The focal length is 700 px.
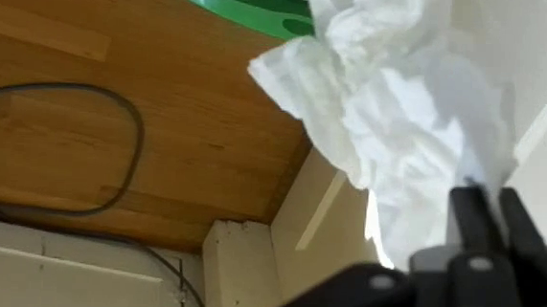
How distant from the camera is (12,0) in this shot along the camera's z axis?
1215mm

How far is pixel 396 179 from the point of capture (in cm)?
17.7

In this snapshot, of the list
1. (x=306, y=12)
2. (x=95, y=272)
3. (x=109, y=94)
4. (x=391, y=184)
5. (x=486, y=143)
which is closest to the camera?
(x=486, y=143)

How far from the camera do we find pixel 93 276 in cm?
150.3

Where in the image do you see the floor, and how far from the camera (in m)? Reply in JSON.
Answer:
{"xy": [13, 16], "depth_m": 1.236}

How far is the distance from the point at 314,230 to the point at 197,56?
0.42 m

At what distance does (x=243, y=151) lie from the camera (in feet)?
4.89

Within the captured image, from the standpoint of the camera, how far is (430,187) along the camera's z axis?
0.17 metres

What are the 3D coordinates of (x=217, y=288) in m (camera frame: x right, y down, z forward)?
(-0.114, 0.285, 1.500)

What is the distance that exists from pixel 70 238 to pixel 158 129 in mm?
330

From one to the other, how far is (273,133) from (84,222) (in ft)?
1.49

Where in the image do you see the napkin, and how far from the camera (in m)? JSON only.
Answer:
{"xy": [396, 73], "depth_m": 0.173}

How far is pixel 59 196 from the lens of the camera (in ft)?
4.93

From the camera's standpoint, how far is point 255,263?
1.56 meters

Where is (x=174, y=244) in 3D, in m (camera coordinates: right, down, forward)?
(-0.223, 0.210, 1.650)

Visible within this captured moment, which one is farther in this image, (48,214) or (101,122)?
(48,214)

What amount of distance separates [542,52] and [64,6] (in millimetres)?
793

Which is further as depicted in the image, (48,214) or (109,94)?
(48,214)

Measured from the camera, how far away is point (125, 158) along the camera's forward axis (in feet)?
4.79
